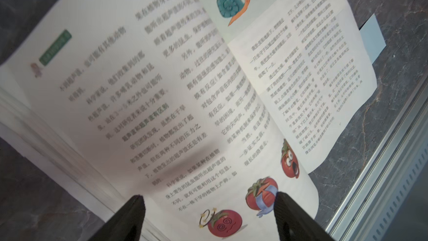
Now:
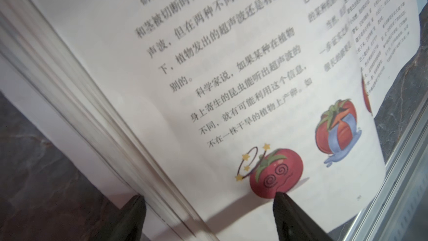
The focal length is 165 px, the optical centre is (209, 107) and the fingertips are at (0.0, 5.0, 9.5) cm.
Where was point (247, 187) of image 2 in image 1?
[207, 231]
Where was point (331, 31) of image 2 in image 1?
[247, 142]
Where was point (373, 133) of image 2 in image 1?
[299, 189]
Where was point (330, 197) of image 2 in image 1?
[265, 234]
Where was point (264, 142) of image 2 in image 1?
[213, 207]
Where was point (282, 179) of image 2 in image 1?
[229, 226]
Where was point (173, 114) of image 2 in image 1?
[156, 196]
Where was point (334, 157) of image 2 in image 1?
[263, 211]
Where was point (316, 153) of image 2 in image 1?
[249, 210]
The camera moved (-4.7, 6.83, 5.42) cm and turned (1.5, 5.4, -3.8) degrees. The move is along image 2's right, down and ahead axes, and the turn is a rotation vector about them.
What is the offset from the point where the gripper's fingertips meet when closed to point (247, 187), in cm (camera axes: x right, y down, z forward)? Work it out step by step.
Same point in image 1: (207, 231)
Lens distortion: small
Corrected for the turn = (207, 231) rotated by (-1.5, -5.4, 3.8) degrees = (183, 238)
Shift in x = 183 - 247 = -64 px
Pixels from centre = 183 - 209 = -26 px
Depth = (focal length * move right - pixels from centre * move ahead) / shift = (165 * (-4.7) - (-26) * 5.42) / (-64) = (-775.5 - (-140.92)) / (-64) = -634.58 / (-64) = 9.9 cm
Right of the camera: about 2.3 cm
Down from the camera: about 4.5 cm
Offset = (right, down, depth) - fingertips = (2.3, 4.5, 9.9) - (0.0, 5.0, 9.5) = (2.3, -0.5, 0.4) cm
Would the fingertips close on that exact spot? maybe
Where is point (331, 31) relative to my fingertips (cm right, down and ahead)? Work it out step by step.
Same point in image 1: (247, 142)
Lens distortion: small
Corrected for the turn = (247, 142) rotated by (-1.5, -5.4, 3.8) degrees = (229, 148)
Shift in y = 148 - 31 = 117 px
Pixels from centre = 148 - 107 = 41 px
Depth = (focal length * move down - pixels from centre * move ahead) / shift = (165 * 6.83 - 41 * 5.42) / 117 = (1126.95 - 222.22) / 117 = 904.73 / 117 = 7.7 cm
Right of the camera: about 5.8 cm
Down from the camera: about -3.4 cm
Offset = (right, down, depth) - fingertips = (5.8, -3.4, 7.7) - (0.0, 5.0, 9.5) = (5.8, -8.4, -1.8) cm
Would the fingertips close on that exact spot? no
